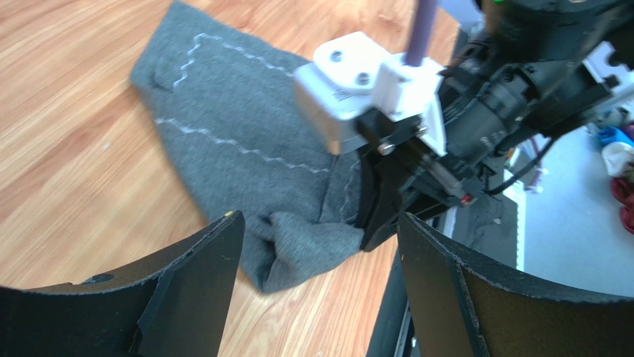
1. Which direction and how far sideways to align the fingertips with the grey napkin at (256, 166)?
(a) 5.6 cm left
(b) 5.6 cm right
a
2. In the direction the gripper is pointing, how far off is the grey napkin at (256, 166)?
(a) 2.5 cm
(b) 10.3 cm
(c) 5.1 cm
b
